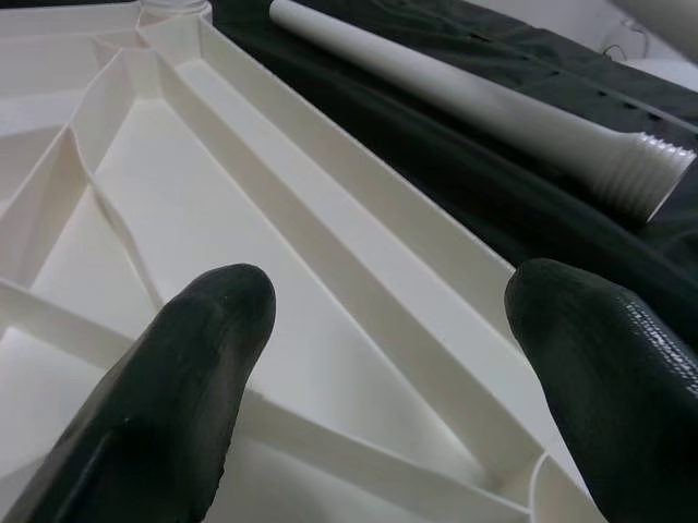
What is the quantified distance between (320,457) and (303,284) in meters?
0.077

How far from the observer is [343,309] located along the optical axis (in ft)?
0.604

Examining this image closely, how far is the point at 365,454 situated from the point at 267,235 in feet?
0.364

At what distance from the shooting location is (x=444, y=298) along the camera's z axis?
183 mm

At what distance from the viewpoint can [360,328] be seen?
0.179 m

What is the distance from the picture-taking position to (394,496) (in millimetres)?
127

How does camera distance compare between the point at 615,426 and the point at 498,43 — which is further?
the point at 498,43

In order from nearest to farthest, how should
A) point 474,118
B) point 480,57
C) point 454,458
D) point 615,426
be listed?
point 615,426 < point 454,458 < point 474,118 < point 480,57

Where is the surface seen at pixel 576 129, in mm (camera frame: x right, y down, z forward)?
(147, -86, 289)

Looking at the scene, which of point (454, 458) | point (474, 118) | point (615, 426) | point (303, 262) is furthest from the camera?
point (474, 118)

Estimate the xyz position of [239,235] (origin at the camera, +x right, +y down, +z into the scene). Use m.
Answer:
(-0.050, -0.011, 0.198)

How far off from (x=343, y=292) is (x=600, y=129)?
0.701ft

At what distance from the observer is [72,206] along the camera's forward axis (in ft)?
0.611

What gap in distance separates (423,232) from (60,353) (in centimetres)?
14.6

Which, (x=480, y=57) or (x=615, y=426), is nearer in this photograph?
(x=615, y=426)

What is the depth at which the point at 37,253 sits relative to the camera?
0.539ft

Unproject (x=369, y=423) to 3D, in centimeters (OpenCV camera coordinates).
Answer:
(0.6, 5.4, 14.6)

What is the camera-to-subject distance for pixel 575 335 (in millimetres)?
74

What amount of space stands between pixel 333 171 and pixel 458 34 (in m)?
0.377

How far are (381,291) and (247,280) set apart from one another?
90mm

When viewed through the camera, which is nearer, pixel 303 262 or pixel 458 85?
pixel 303 262

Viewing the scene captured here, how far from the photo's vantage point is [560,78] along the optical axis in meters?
0.452

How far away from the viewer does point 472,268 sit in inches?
7.07
